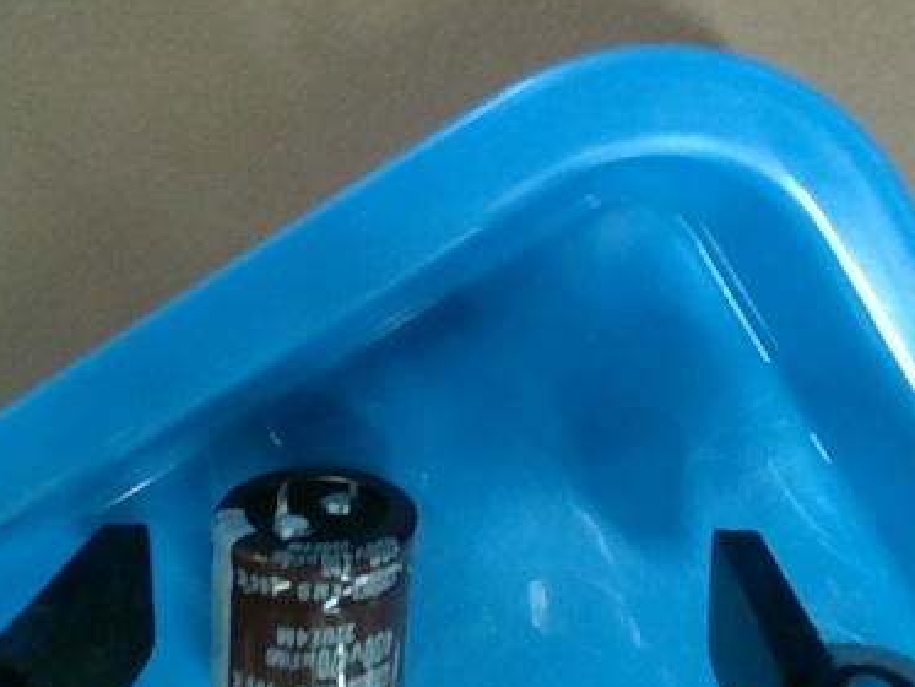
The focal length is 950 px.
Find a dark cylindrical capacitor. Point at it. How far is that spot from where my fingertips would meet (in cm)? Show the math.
Where the fingertips would meet: at (431, 581), depth ≈ 16.4 cm
Dark cylindrical capacitor: at (312, 541), depth ≈ 13.4 cm
Ahead = object depth - fingertip depth = 13.4 - 16.4 = -3.0 cm
Right of the fingertips ≈ -1.5 cm
Down from the fingertips ≈ -1.7 cm
Straight-line distance = √(ahead² + right² + down²) = √((-3.0)² + (-1.5)² + (-1.7)²) = 3.8 cm
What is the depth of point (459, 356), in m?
0.153
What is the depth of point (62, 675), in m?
0.121
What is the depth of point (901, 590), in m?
0.159
